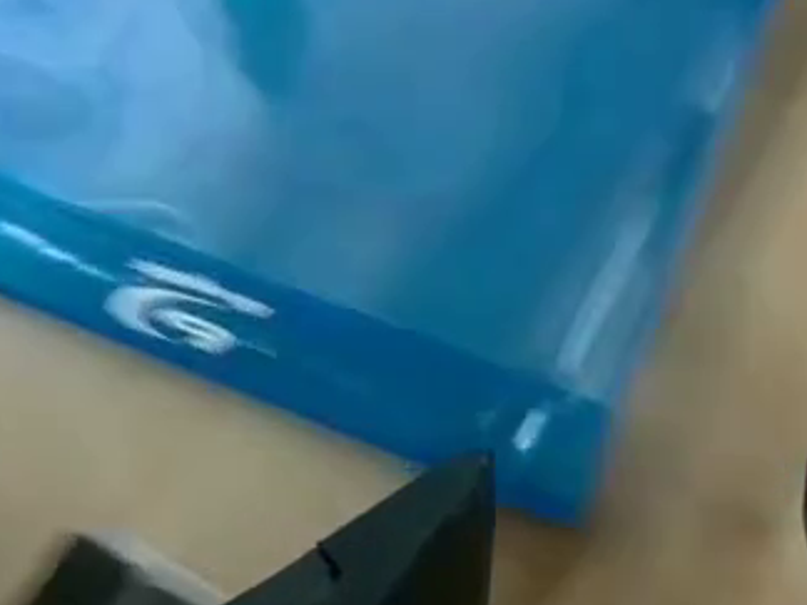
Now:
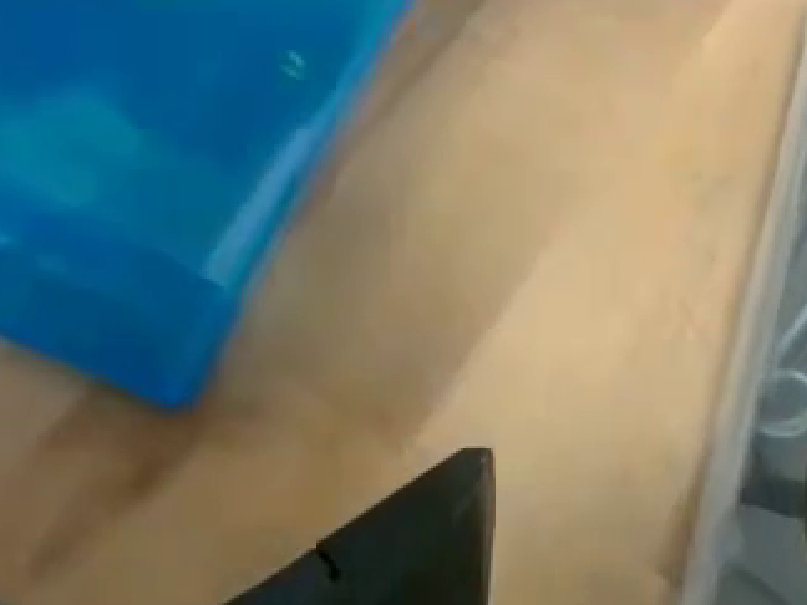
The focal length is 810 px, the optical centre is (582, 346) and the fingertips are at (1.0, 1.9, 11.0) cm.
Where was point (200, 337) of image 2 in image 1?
[576, 448]
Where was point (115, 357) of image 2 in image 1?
[493, 469]
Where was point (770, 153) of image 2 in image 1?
out of view
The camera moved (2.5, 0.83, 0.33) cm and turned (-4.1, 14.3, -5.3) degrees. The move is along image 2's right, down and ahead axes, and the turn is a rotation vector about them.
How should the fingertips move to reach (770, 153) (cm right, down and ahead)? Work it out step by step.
Same point in image 1: out of view, so can't triangulate
Estimated depth ~ 16.2 cm
Right of the camera = (x - centre x) * depth / focal length = (770 - 582) * 16.2 / 810 = 3.8 cm
Down from the camera = (y - centre y) * depth / focal length = (153 - 346) * 16.2 / 810 = -3.9 cm
Offset = (right, down, depth) - fingertips = (3.8, -3.9, 16.2) - (1.0, 1.9, 11.0) = (2.8, -5.8, 5.2) cm
Between the fingers? no
